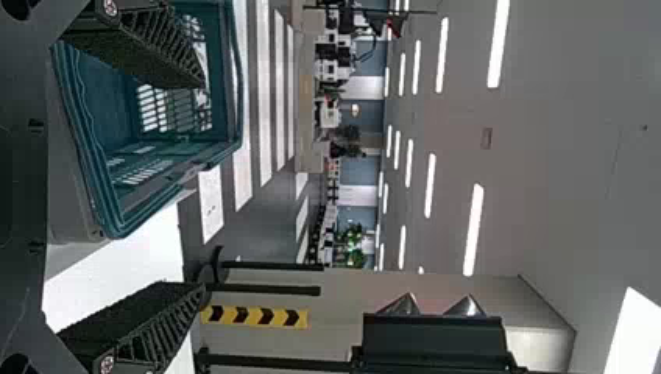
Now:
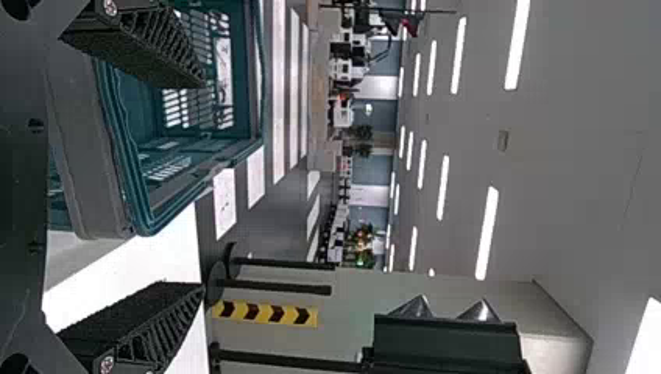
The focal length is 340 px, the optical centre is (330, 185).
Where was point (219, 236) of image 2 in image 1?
[206, 239]
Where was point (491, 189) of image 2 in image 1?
[477, 186]
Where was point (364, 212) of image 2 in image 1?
[352, 212]
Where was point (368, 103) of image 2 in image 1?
[355, 103]
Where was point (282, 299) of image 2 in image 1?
[272, 302]
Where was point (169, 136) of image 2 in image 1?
[144, 140]
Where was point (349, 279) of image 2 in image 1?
[339, 279]
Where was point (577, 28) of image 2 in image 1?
[554, 28]
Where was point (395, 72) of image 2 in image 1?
[380, 72]
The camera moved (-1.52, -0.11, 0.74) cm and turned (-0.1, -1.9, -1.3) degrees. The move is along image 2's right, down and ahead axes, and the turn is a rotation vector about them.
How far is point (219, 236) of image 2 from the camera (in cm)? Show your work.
Same point in image 1: (206, 239)
Lens distortion: small
With the camera's turn undone = (206, 239) rotated by (0.1, 1.9, 1.3) degrees = (217, 235)
Shift in x = 217 - 219 = -2 px, too small to triangulate
Depth by eye ≈ 259.4 cm
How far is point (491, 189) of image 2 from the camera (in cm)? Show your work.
Same point in image 1: (477, 186)
Lens distortion: small
With the camera's turn undone = (477, 186) rotated by (0.1, 1.9, 1.3) degrees = (491, 189)
Shift in x = 491 - 491 = 0 px, too small to triangulate
Depth by eye ≈ 409.2 cm
